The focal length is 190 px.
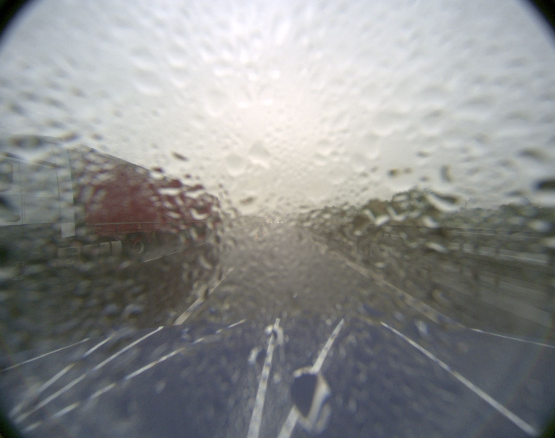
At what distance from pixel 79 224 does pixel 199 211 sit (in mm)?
8834

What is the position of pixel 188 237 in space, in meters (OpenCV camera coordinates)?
(-5.94, 1.10, 12.89)

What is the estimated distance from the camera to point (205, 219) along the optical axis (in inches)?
627

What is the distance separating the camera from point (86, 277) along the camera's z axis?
19.6 ft

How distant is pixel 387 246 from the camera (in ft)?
24.7

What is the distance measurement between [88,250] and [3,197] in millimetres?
2260

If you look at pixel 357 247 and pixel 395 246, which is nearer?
pixel 395 246

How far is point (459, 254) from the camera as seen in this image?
8.11 m

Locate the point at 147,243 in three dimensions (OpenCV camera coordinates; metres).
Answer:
(-5.99, 1.01, 8.92)

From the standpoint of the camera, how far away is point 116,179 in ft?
23.7

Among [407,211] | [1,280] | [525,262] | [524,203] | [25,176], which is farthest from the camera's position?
[407,211]

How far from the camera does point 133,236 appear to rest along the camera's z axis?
791 cm

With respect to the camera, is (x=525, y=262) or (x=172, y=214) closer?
(x=525, y=262)

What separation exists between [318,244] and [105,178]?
34.9 feet

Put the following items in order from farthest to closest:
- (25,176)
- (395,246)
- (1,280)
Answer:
1. (395,246)
2. (25,176)
3. (1,280)

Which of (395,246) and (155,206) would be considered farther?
(155,206)

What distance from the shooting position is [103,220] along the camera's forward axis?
21.7 feet

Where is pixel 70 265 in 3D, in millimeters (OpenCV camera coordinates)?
(-5946, 1270, 5570)

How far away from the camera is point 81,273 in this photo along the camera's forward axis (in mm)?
5877

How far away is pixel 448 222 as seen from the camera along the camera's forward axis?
1750 inches

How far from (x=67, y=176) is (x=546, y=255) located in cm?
1074

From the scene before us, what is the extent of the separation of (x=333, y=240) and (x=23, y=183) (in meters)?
16.0

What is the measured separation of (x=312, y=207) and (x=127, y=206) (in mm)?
7963
